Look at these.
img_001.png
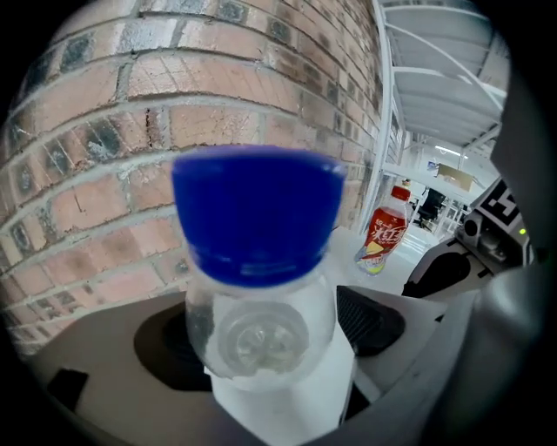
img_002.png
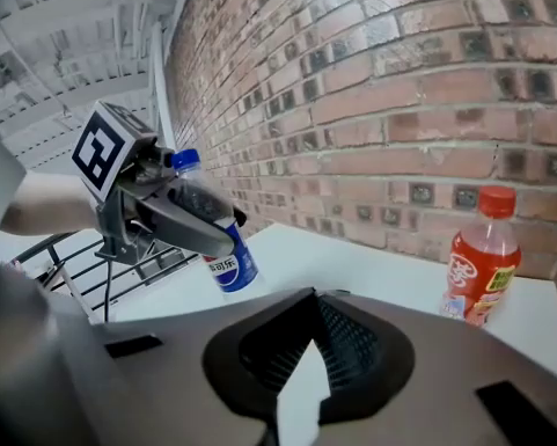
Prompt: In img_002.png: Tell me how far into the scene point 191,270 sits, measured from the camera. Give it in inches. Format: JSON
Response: {"value_in": 22.4}

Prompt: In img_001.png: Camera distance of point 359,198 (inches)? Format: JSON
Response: {"value_in": 20.8}

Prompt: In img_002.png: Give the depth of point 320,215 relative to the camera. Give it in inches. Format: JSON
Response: {"value_in": 19.7}

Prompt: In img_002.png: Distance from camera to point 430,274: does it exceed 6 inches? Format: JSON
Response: {"value": true}

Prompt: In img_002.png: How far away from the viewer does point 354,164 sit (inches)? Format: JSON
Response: {"value_in": 13.3}

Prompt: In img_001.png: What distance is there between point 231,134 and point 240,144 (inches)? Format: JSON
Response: {"value_in": 0.7}

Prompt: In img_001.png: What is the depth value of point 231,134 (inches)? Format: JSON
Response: {"value_in": 5.7}

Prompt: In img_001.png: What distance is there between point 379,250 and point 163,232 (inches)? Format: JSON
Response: {"value_in": 13.3}

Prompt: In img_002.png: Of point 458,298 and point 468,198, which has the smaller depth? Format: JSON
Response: {"value": "point 458,298"}

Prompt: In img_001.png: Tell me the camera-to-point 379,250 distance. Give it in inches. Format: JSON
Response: {"value_in": 8.0}

